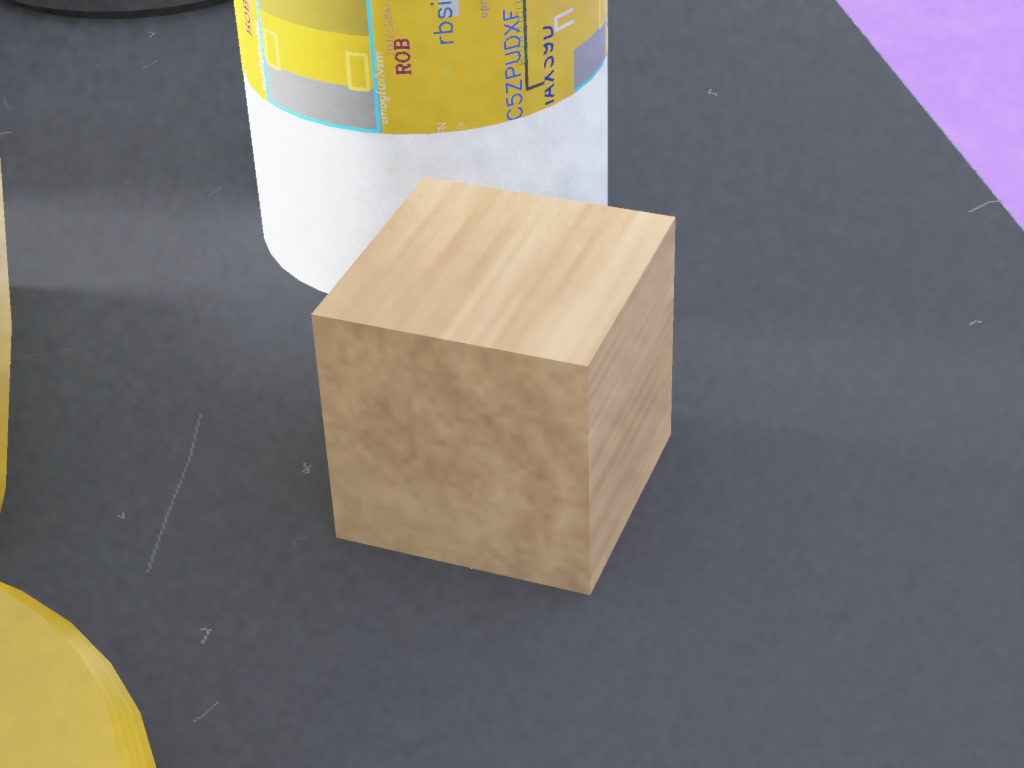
<question>What depth does the camera see the spot at column 375, row 145 at?
[a] 170 mm
[b] 364 mm</question>
<answer>b</answer>
<question>Next, the distance between the spot at column 391, row 93 and the cube near column 499, row 380.
[a] 162 mm
[b] 46 mm
[c] 86 mm
[d] 24 mm</question>
<answer>c</answer>
<question>Estimate how far from the lens the cube near column 499, row 380 is.
[a] 643 mm
[b] 293 mm</question>
<answer>b</answer>
<question>closer one? the spot at column 472, row 241 / the spot at column 99, row 766
[a] the spot at column 472, row 241
[b] the spot at column 99, row 766</question>
<answer>b</answer>
